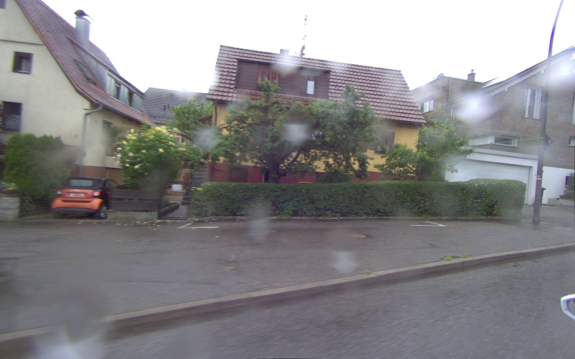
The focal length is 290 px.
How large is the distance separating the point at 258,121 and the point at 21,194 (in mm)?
8594

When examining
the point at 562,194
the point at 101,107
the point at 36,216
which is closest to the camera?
the point at 36,216

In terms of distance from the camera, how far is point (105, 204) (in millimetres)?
11091

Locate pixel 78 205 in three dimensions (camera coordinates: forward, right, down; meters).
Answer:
(10.52, -7.54, 0.82)

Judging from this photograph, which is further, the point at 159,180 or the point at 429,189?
the point at 429,189

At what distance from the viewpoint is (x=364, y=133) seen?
865cm

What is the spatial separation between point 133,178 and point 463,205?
12.1 meters

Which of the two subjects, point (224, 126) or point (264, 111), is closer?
point (264, 111)

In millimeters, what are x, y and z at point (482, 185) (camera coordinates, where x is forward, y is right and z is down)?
(11248, 7362, 129)

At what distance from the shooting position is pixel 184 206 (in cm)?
1248

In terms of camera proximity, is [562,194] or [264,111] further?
[562,194]

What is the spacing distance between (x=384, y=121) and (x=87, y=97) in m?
13.6

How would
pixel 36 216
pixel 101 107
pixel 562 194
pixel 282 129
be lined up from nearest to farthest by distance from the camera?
pixel 282 129 → pixel 36 216 → pixel 101 107 → pixel 562 194

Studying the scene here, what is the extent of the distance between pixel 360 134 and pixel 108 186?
933 centimetres

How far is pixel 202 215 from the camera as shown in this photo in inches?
404

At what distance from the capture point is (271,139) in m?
10.1

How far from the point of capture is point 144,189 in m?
10.2

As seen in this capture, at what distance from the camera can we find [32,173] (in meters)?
10.4

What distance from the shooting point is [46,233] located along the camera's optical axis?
264 inches

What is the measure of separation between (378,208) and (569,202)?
1774cm

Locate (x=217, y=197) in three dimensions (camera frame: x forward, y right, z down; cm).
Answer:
(1039, -255, 53)

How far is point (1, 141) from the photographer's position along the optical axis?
1256 cm

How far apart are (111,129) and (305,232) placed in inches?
431
